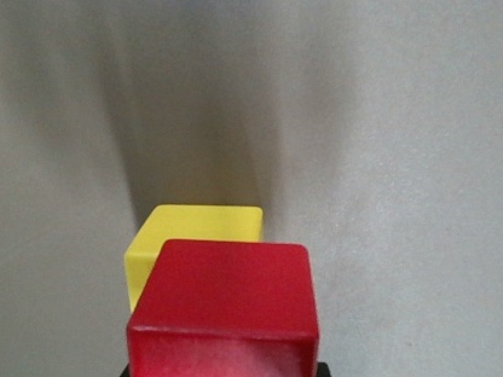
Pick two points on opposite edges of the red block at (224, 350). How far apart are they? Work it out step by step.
Actual span ≈ 4.9 cm
Opposite edges: (128, 344), (317, 356)
Span in the image = √((317 − 128)² + (356 − 344)²) = 189 px
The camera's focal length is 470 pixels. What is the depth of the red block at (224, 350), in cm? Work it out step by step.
Distance from the camera = focal length × actual span ÷ span in the image = 470 × 4.9 ÷ 189 = 12.2 cm
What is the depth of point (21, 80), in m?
0.20
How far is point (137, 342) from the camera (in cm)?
12.0
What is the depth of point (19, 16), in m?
0.19
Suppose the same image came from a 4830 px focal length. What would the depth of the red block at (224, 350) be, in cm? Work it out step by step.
Distance from the camera = focal length × actual span ÷ span in the image = 4830 × 4.9 ÷ 189 = 125.2 cm
